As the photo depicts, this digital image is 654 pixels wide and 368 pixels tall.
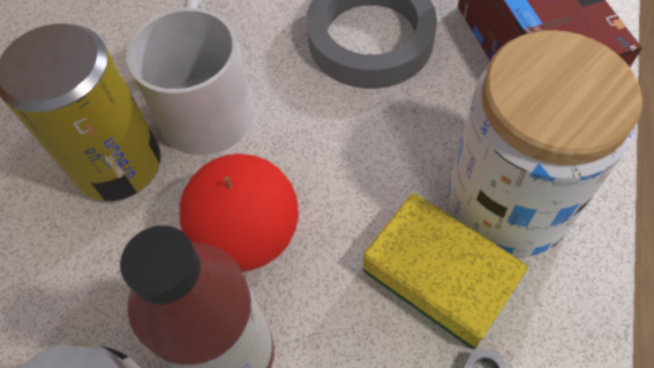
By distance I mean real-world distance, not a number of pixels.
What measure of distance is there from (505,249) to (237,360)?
0.628 feet

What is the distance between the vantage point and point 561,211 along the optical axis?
0.35 metres

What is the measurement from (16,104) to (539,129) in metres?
0.29

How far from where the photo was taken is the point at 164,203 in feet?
1.48

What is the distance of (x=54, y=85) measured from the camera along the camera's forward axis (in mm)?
352

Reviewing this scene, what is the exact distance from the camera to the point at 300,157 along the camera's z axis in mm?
465

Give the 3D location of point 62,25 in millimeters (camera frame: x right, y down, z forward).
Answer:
(-160, -96, 374)

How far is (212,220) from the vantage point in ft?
1.21

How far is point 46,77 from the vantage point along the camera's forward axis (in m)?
0.35

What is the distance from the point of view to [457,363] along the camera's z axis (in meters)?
0.39

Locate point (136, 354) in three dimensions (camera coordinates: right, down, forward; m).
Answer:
(-0.122, 0.110, 0.400)

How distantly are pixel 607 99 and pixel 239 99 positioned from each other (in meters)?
0.25

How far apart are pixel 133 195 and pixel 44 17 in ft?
0.69

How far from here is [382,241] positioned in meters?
0.40
